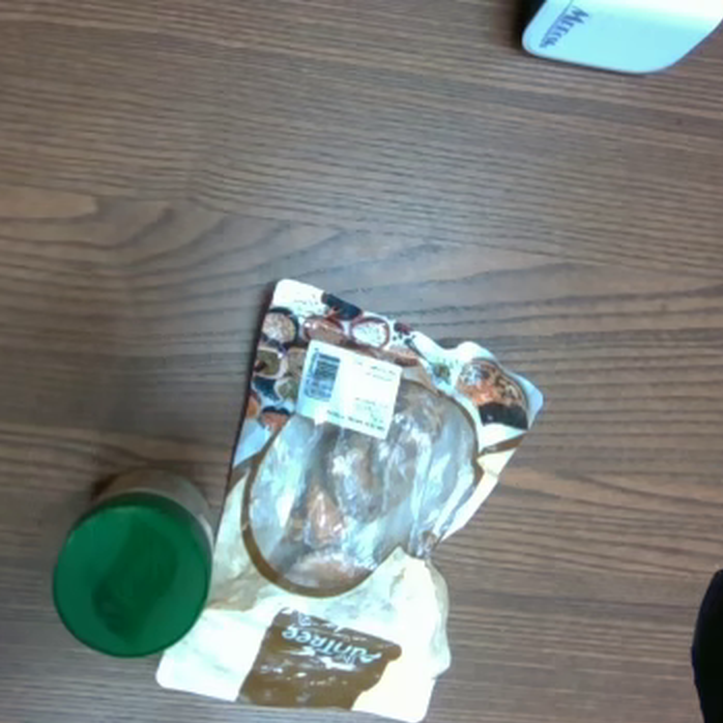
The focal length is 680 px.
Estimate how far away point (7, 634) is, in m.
0.358
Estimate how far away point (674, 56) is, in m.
0.356
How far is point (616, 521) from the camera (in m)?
0.391
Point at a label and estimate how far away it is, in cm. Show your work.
Position in the image: (353, 382)
Edge pixels: (302, 377), (394, 402)
Span in the image = √((394 − 302)² + (402 − 377)²) = 95 px
Physical span ≈ 4.8 cm
Depth = focal length × physical span ÷ span in the image = 680 × 4.8 ÷ 95 = 34.4 cm
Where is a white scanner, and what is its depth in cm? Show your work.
Position in the image: (614, 34)
Edge pixels: (523, 37), (703, 37)
Span in the image = 703 − 523 = 180 px
Physical span ≈ 8.8 cm
Depth = focal length × physical span ÷ span in the image = 680 × 8.8 ÷ 180 = 33.2 cm
